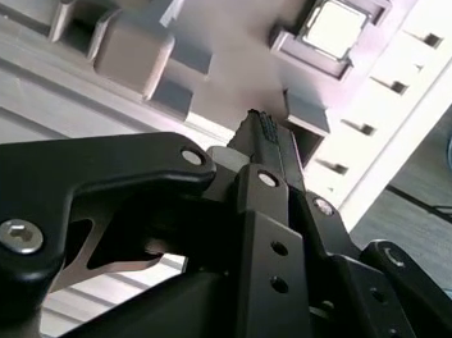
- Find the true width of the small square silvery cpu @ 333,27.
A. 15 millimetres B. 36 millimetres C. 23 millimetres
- B. 36 millimetres
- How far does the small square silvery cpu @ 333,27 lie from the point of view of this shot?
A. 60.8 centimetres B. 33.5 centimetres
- B. 33.5 centimetres
